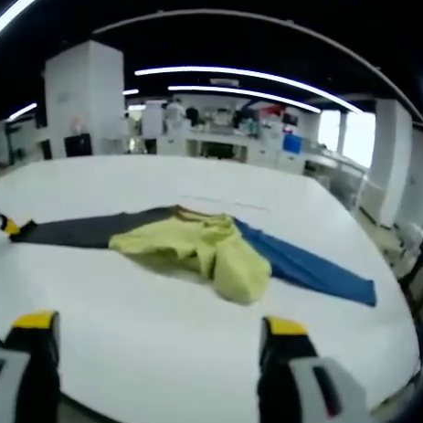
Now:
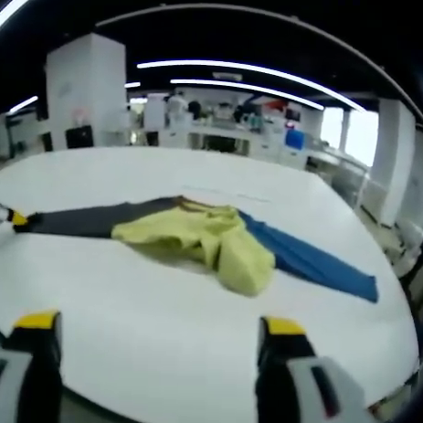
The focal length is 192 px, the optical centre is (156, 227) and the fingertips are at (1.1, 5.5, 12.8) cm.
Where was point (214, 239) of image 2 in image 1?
[209, 250]
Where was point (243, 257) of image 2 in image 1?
[238, 266]
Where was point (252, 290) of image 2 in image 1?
[248, 298]
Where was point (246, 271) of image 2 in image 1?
[241, 280]
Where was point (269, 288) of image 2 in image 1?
[265, 296]
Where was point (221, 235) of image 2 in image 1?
[216, 245]
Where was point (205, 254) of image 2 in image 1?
[200, 264]
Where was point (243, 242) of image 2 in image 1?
[239, 251]
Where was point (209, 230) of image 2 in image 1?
[205, 240]
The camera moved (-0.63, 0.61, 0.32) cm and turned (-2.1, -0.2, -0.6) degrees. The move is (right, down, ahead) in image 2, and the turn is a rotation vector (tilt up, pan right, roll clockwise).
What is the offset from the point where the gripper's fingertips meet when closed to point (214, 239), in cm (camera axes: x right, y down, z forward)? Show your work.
Match in image 1: (209, 250)
Lens distortion: small
Corrected for the turn = (209, 250) rotated by (2.1, 0.2, 0.6) degrees = (209, 243)
Disparity in x = 209 - 214 = -5 px, too small to triangulate
Estimated depth: about 30.4 cm
Right of the camera: about 9.5 cm
Down from the camera: about 2.1 cm
Offset = (right, down, depth) - fingertips = (9.5, 2.1, 30.4) - (1.1, 5.5, 12.8) = (8.4, -3.4, 17.6) cm
Would closing now pinch that exact spot? no
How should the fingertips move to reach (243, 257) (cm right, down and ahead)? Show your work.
Match in image 1: (238, 266)
Lens distortion: small
Corrected for the turn = (238, 266) rotated by (2.1, 0.2, 0.6) degrees = (238, 260)
Disparity in x = 238 - 243 = -5 px, too small to triangulate
Estimated depth: about 27.2 cm
Right of the camera: about 13.4 cm
Down from the camera: about 4.6 cm
Offset = (right, down, depth) - fingertips = (13.4, 4.6, 27.2) - (1.1, 5.5, 12.8) = (12.3, -0.9, 14.4) cm
Would closing now pinch that exact spot? no
